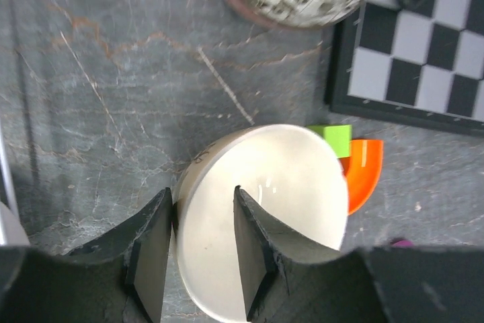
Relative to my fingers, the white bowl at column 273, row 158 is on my right.
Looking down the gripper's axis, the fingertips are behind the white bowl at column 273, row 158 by 3.5 centimetres.
